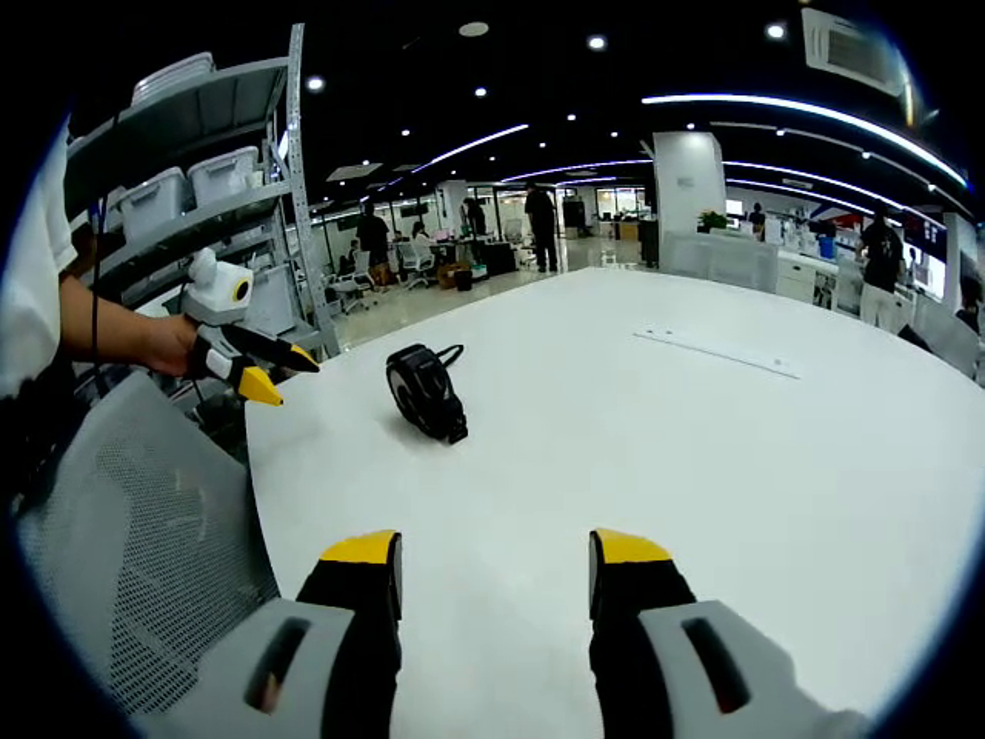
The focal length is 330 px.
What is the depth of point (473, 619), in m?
0.155
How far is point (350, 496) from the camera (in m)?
0.261
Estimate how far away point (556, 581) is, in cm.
17.4
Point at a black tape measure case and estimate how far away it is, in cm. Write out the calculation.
Pixel: (419, 381)
Opposite edges: (423, 345), (428, 434)
Apparent size = √((428 - 423)² + (434 - 345)²) = 89 px
Physical size ≈ 9.0 cm
Depth = focal length × physical size / apparent size = 330 × 9.0 / 89 = 33.4 cm
